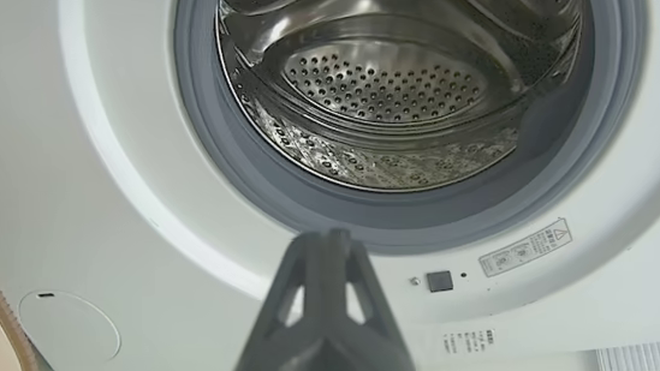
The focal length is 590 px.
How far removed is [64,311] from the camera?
602mm

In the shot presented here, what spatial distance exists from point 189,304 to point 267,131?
188 mm

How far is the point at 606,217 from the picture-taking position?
48.3cm

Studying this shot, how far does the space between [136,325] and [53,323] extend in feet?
0.31

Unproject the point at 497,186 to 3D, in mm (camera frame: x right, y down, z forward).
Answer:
(143, 1, 503)

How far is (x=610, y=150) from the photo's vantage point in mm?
454

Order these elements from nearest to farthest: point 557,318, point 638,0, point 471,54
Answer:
point 638,0 < point 557,318 < point 471,54

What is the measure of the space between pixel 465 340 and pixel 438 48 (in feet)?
1.45

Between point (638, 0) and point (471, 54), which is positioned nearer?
point (638, 0)

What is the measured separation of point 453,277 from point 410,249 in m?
0.05

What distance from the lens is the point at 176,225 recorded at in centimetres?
53.4

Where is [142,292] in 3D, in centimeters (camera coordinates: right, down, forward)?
(-18.3, 10.4, 57.3)

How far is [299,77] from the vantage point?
88.2 cm

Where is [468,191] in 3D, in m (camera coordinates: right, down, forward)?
(0.122, 0.005, 0.518)

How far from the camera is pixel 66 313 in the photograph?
0.60 m

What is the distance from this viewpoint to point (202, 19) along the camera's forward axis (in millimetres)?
440

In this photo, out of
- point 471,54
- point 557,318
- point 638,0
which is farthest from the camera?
point 471,54

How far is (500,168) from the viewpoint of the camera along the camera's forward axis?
0.51m

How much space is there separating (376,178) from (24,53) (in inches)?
12.26

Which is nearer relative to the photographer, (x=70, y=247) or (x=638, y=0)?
(x=638, y=0)

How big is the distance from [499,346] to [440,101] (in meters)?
0.42

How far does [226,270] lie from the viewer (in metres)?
0.55

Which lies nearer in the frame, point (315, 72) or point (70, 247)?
point (70, 247)
